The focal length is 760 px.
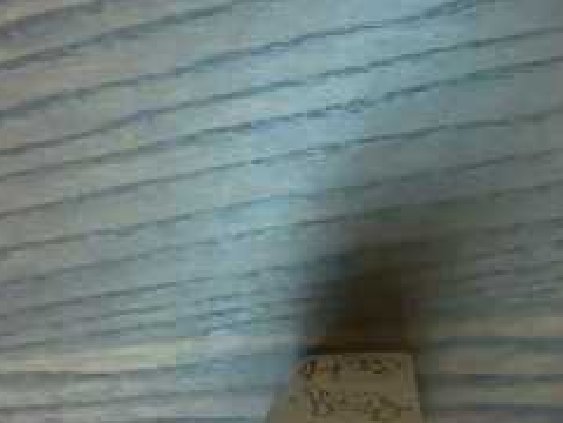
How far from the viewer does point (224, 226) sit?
0.198 metres

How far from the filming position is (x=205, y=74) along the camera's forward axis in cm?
19.7

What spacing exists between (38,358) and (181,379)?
0.039 meters

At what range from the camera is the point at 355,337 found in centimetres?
19.5

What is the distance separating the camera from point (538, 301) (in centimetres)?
18.9

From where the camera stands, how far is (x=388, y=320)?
0.194 meters

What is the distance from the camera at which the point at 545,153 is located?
0.614ft

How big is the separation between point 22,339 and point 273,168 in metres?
0.081

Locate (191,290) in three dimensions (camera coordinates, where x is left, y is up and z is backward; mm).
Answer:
(23, -21, -200)

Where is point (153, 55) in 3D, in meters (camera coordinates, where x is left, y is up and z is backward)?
(0.031, 0.039, -0.198)

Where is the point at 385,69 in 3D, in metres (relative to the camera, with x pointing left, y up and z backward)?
(-0.026, 0.035, -0.191)

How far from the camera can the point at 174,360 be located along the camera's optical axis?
7.94 inches

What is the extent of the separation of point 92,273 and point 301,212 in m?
0.057

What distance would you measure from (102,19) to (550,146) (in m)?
0.117

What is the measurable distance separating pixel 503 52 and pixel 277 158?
6.2 cm

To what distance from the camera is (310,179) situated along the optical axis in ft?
0.639

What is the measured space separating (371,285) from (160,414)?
66 mm

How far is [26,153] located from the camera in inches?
8.02
